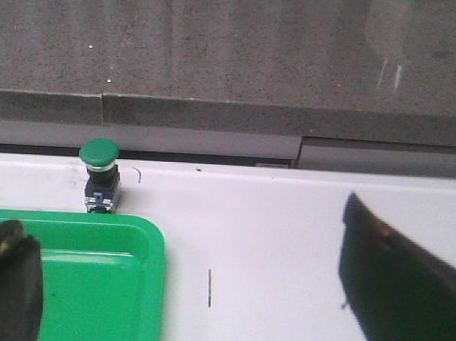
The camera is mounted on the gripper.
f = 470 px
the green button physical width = 4cm
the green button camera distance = 46cm
